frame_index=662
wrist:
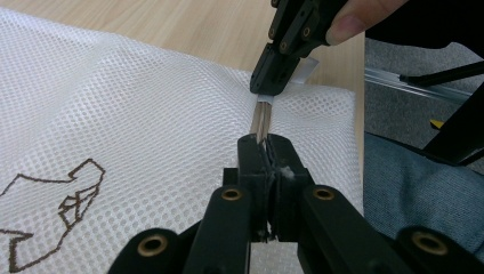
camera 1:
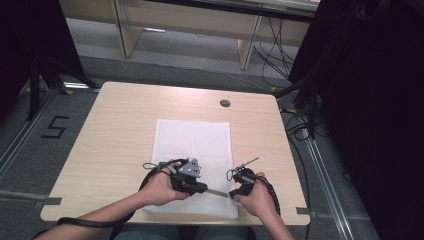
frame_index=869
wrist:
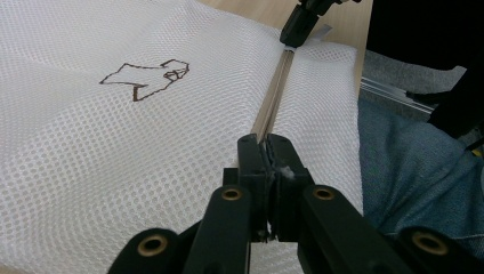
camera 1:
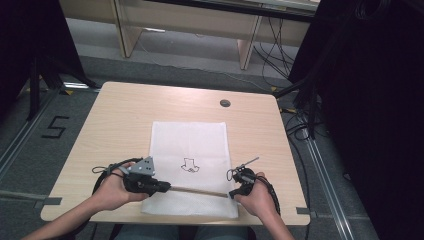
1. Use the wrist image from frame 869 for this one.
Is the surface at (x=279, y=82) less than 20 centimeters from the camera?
No
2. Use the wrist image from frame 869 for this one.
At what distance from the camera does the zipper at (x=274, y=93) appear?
The camera is 23.4 centimeters from the zipper at (x=274, y=93).
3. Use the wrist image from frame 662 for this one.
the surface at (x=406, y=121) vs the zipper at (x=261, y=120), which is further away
My answer is the surface at (x=406, y=121).
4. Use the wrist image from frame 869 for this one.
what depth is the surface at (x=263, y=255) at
Looks like 14.7 centimeters.
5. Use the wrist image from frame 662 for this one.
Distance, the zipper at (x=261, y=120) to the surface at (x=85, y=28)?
The distance is about 19.0 centimeters.
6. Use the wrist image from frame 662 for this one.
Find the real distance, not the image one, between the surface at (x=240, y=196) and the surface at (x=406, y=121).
About 134.5 centimeters.
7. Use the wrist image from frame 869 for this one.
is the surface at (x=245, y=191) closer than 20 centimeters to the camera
Yes
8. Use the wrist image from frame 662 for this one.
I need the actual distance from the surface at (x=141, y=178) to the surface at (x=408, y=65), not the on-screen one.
My estimate is 164.9 centimeters.
